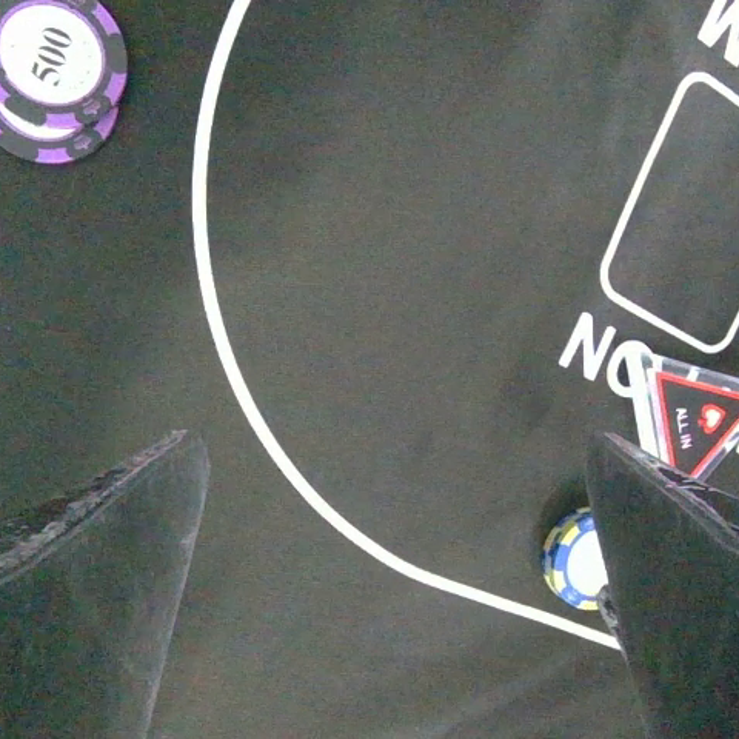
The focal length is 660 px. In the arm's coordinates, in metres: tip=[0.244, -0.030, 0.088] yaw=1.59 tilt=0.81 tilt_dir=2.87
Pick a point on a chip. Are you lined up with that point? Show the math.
Chip: at (48, 53)
Where the gripper would land if it went straight down: (324, 395)
Error right in the picture ≈ -0.078 m
Error up in the picture ≈ 0.103 m
Picture right, in the arm's axes = (cos(yaw), sin(yaw)) = (cos(1.59), sin(1.59)) = (-0.019, 1.000)
Picture up, in the arm's axes = (-sin(yaw), cos(yaw)) = (-1.000, -0.019)
Move = error right * picture right + error up * picture up = -0.078 * (-0.019, 1.000) + 0.103 * (-1.000, -0.019) = (-0.102, -0.080) m
New position = tip + move = (0.244, -0.030) + (-0.102, -0.080) = (0.142, -0.110) m
Length of the move = sqrt((-0.102)^2 + (-0.080)^2) = 0.130 m
Lined up (within 0.02 m)? 0.130 >= 0.02, so no
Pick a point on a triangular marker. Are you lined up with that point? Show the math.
Triangular marker: at (705, 404)
Where the gripper would land if it went straight down: (324, 395)
Error right in the picture ≈ 0.151 m
Error up in the picture ≈ -0.009 m
Picture right, in the arm's axes = (cos(yaw), sin(yaw)) = (cos(1.59), sin(1.59)) = (-0.019, 1.000)
Picture up, in the arm's axes = (-sin(yaw), cos(yaw)) = (-1.000, -0.019)
Move = error right * picture right + error up * picture up = 0.151 * (-0.019, 1.000) + (-0.009) * (-1.000, -0.019) = (0.006, 0.151) m
New position = tip + move = (0.244, -0.030) + (0.006, 0.151) = (0.250, 0.121) m
Length of the move = sqrt(0.006^2 + 0.151^2) = 0.151 m
Lined up (within 0.02 m)? 0.151 >= 0.02, so no
